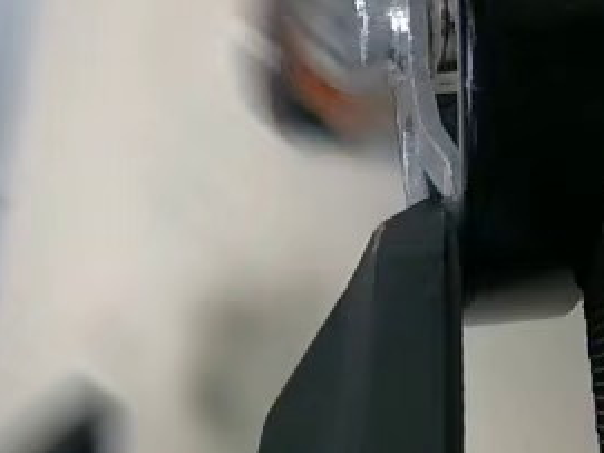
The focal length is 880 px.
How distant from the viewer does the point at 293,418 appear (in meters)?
0.069

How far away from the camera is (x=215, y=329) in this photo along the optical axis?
1.058ft

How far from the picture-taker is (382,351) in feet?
0.223

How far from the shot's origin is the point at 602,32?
7.0 centimetres

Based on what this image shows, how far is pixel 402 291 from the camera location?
73mm

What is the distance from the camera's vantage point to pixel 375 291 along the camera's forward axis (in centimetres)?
7.3

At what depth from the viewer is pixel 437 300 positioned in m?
0.072

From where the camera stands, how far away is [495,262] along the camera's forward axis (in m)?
0.082
